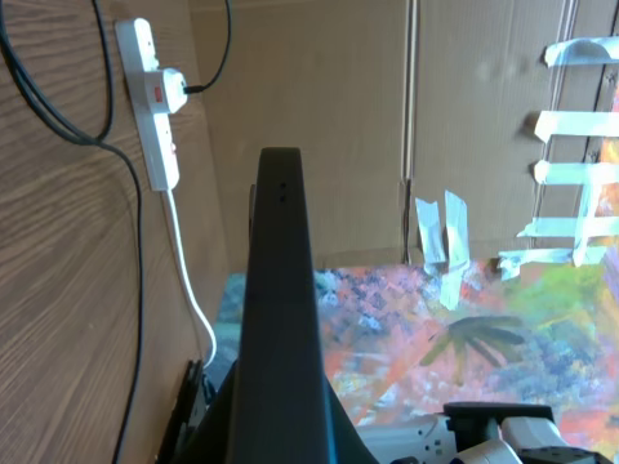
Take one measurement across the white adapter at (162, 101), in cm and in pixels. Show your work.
True size ~ 6.5 cm
Edges: (133, 108), (186, 96)
Size in pixels = sqrt((186 - 133)**2 + (108 - 96)**2) = 54 px
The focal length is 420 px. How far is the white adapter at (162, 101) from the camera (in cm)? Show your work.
Depth = focal length * true size / size in pixels = 420 * 6.5 / 54 = 50.6 cm
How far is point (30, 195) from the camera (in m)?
0.306
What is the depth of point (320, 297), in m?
1.114
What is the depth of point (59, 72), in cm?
35.4
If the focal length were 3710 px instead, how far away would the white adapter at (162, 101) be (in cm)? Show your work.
Depth = focal length * true size / size in pixels = 3710 * 6.5 / 54 = 446.6 cm
